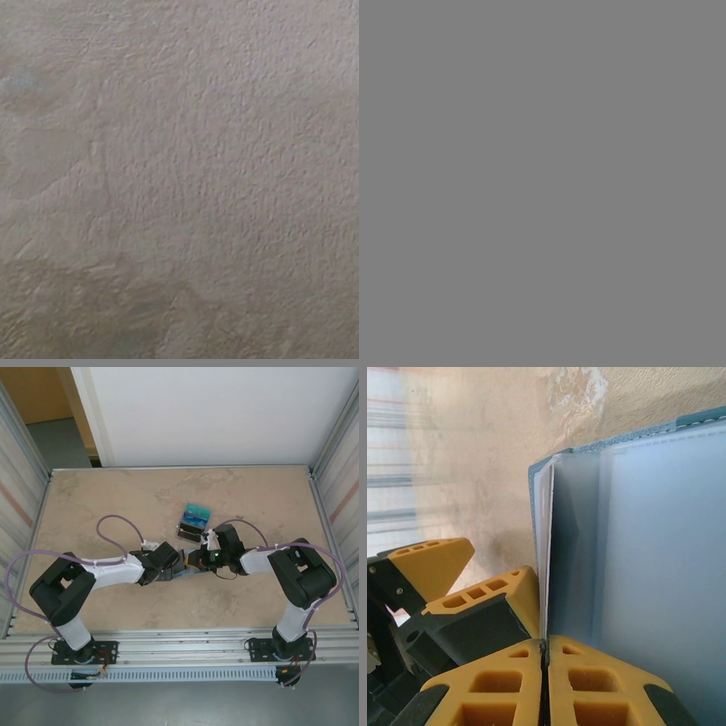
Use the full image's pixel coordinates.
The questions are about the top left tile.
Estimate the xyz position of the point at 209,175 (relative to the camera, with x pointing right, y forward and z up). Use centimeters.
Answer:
(0.6, 10.1, 0.1)

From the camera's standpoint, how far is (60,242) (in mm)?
105

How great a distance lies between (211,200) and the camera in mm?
101

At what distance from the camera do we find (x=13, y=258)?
10.7cm

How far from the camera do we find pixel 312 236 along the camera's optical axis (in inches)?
3.89

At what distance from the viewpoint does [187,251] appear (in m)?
0.102

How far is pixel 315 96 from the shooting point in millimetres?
97

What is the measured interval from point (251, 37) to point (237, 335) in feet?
0.180

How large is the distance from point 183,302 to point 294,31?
0.178 feet

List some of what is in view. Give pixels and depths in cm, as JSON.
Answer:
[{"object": "table", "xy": [175, 81], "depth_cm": 10.1}]

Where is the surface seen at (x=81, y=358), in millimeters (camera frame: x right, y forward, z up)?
(-18, 106, -34)

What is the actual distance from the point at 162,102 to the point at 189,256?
2.9 centimetres

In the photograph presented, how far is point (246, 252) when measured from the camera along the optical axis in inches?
3.96

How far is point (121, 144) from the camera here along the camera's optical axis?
0.337ft
